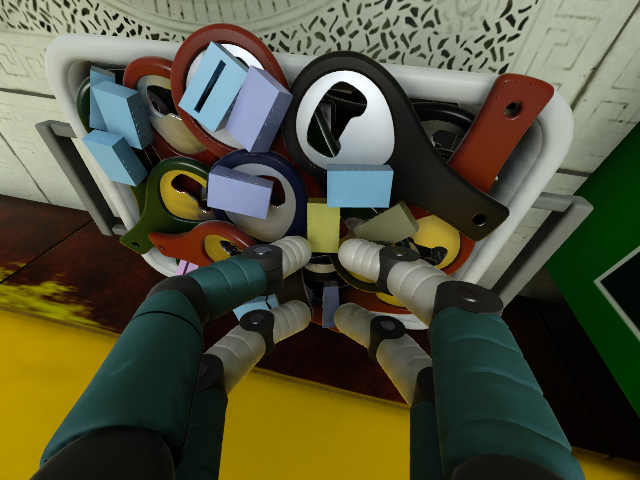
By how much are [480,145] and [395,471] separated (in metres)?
0.195

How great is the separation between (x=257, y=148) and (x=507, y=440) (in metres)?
0.110

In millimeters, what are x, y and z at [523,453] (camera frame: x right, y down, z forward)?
(29, 31, 38)

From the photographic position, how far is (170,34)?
0.184 m

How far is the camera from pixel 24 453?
15.9 centimetres

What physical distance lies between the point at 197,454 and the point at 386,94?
12.8cm

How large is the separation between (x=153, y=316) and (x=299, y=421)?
16.3 cm

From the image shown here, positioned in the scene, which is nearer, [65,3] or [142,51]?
[142,51]

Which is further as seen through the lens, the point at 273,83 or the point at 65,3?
the point at 65,3

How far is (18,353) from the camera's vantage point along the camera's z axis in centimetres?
20.2

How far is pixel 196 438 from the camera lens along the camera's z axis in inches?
2.85

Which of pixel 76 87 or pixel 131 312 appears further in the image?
pixel 131 312

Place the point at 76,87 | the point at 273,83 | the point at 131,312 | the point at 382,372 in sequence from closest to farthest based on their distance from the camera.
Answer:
the point at 273,83
the point at 76,87
the point at 382,372
the point at 131,312

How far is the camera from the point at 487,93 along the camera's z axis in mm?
100

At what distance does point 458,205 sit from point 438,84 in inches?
1.95

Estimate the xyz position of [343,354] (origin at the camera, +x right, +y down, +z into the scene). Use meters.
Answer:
(0.019, 0.092, 0.210)

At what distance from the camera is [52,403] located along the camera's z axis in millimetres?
179

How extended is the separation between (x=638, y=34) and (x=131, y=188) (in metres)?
0.301

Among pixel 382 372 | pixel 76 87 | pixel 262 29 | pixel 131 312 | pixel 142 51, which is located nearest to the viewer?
pixel 142 51

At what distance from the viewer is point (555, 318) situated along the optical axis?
0.827ft

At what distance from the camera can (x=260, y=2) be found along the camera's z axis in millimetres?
162

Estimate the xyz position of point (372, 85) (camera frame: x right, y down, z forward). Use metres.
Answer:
(0.020, -0.058, 0.098)

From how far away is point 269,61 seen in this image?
3.99 inches
